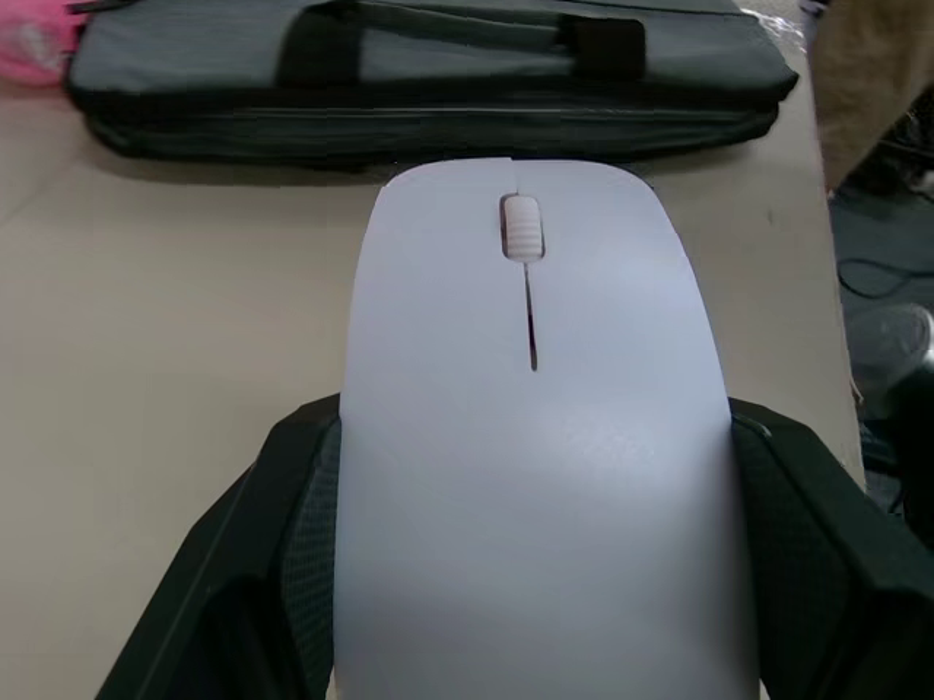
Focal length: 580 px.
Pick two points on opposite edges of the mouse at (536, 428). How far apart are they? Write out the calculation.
Real size ≈ 5.4 cm
Edge pixels: (343, 428), (728, 428)
Size in the image = 728 − 343 = 385 px
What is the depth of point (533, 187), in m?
0.109
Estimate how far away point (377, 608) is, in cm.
7.2
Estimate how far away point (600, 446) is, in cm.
7.8
